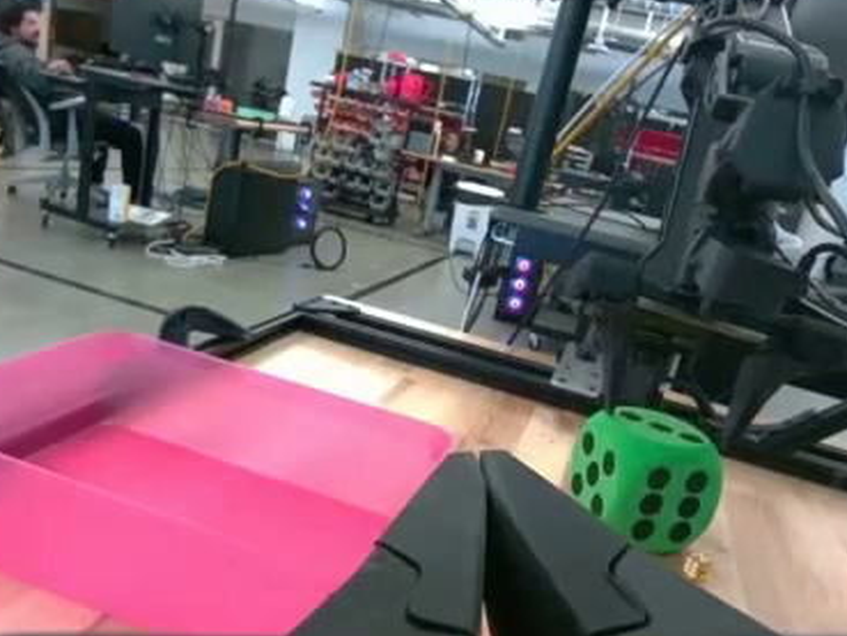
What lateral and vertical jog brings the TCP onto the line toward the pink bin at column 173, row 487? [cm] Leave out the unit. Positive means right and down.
[-16.0, +18.2]
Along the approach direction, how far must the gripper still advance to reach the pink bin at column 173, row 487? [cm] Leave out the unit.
30.7
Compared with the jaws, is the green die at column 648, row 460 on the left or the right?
right
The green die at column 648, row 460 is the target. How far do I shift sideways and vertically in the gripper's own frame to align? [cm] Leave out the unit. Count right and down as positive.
[+13.1, +16.0]
